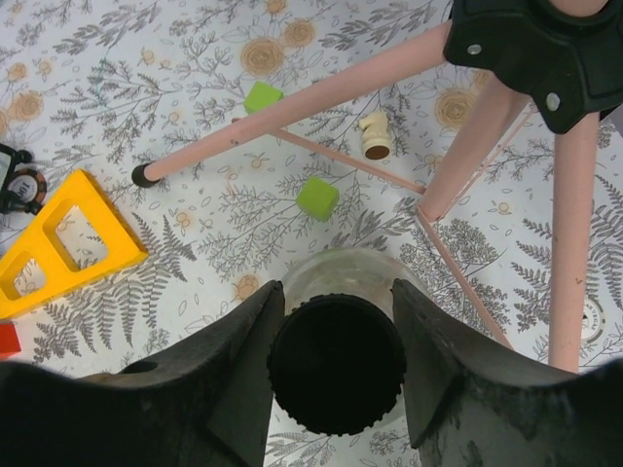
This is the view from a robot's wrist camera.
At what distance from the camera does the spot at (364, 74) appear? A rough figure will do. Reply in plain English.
In camera coordinates, the spot at (364, 74) has a depth of 17 centimetres.
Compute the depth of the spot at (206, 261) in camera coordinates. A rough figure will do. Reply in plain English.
The distance between the camera and the spot at (206, 261) comes out to 36 centimetres.
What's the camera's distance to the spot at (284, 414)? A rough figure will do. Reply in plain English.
In this image, the depth of the spot at (284, 414) is roughly 32 centimetres.
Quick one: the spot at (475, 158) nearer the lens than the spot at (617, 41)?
No.
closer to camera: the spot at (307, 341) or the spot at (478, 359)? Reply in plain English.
Looking at the spot at (307, 341) and the spot at (478, 359), the camera sits closer to the spot at (478, 359).
